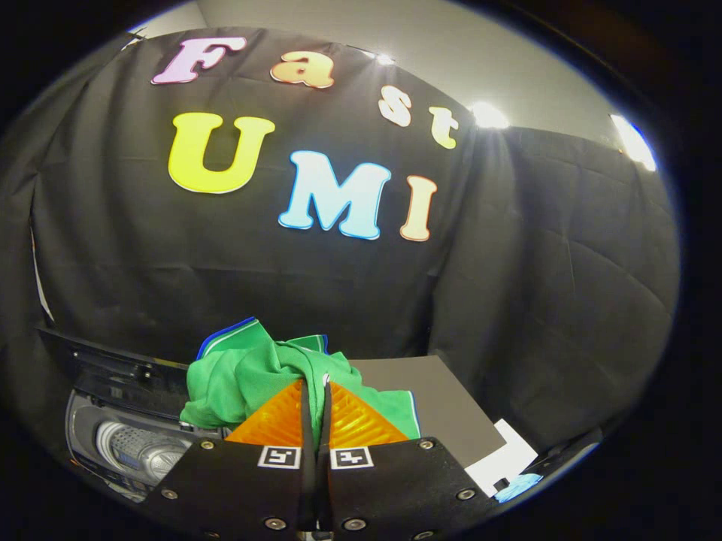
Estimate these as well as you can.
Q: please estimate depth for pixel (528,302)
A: Around 84.9 centimetres.
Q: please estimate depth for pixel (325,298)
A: Around 92.9 centimetres.
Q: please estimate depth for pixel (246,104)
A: Around 55.9 centimetres.
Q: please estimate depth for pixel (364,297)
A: Around 100.7 centimetres.
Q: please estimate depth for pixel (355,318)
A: Around 102.3 centimetres.
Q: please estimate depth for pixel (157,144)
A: Around 45.4 centimetres.
